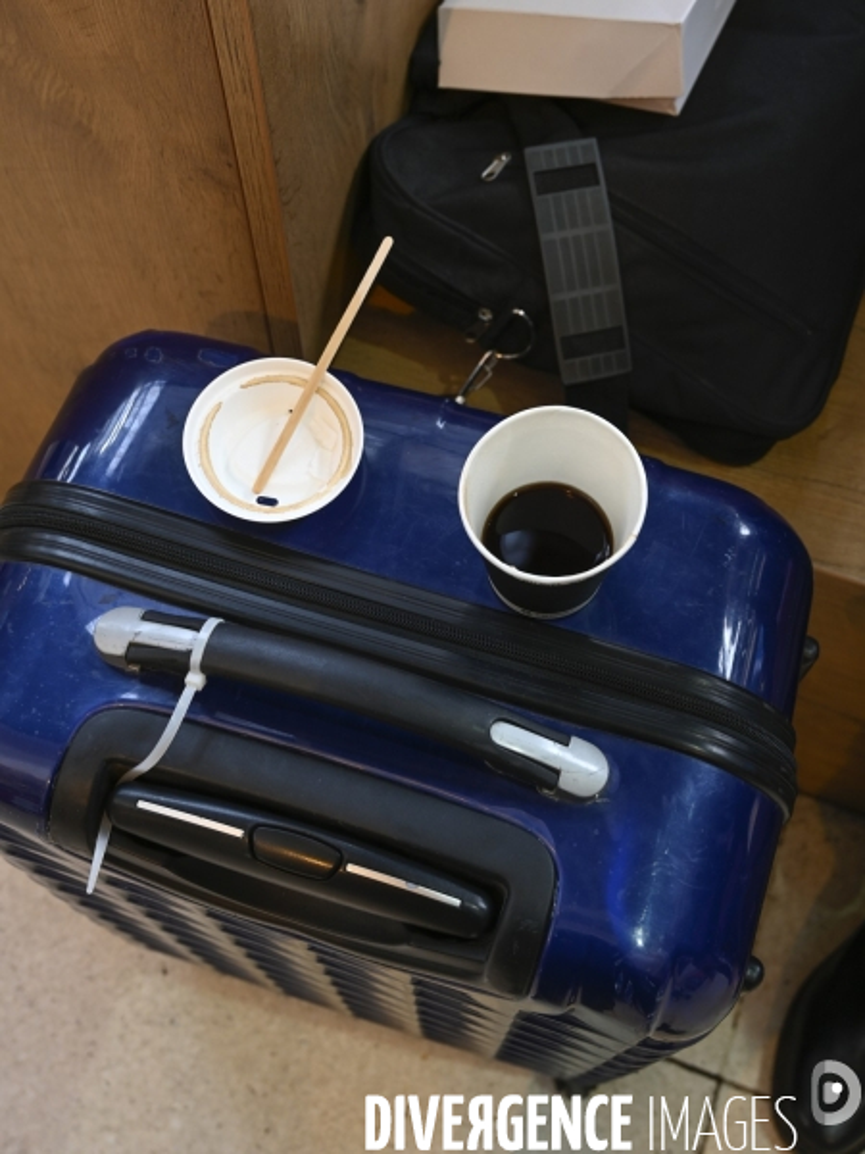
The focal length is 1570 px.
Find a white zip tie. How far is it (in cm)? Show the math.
Position in the image: (162, 743)
Endpoints: (87, 891), (222, 618)
Apparent size = sqrt((222 - 87)^2 + (891 - 618)^2) = 305 px
Real size ≈ 12.7 cm
Distance = focal length * real size / apparent size = 1570 * 12.7 / 305 = 65.4 cm
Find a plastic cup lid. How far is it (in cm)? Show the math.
Position in the image: (254, 433)
Endpoints: (183, 443), (362, 439)
Apparent size = sqrt((362 - 183)^2 + (443 - 439)^2) = 179 px
Real size ≈ 8.1 cm
Distance = focal length * real size / apparent size = 1570 * 8.1 / 179 = 71.0 cm
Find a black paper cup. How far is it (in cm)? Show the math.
Position in the image: (560, 464)
Endpoints: (535, 616), (568, 406)
Apparent size = sqrt((568 - 535)^2 + (616 - 406)^2) = 213 px
Real size ≈ 9.1 cm
Distance = focal length * real size / apparent size = 1570 * 9.1 / 213 = 67.1 cm
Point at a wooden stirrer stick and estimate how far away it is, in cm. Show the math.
Position in the image: (321, 368)
Endpoints: (256, 493), (391, 237)
Apparent size = sqrt((391 - 256)^2 + (493 - 237)^2) = 289 px
Real size ≈ 13.0 cm
Distance = focal length * real size / apparent size = 1570 * 13.0 / 289 = 70.6 cm
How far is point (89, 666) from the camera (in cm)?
67.3
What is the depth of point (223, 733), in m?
0.66
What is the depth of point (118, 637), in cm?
65.8
